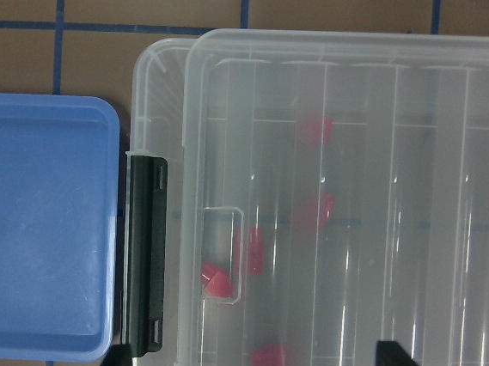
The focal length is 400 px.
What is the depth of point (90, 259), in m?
0.522
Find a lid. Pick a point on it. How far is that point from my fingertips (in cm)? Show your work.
Where the fingertips would meet: at (251, 350), depth ≈ 16.0 cm
Lid: at (30, 178), depth ≈ 51.9 cm
Ahead = object depth − fingertip depth = 51.9 − 16.0 = 35.9 cm
Right of the fingertips ≈ -26.0 cm
Down from the fingertips ≈ -9.6 cm
Straight-line distance = √(ahead² + right² + down²) = √(35.9² + (-26.0)² + (-9.6)²) = 45.4 cm
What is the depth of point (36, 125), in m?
0.515
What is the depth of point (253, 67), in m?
0.358
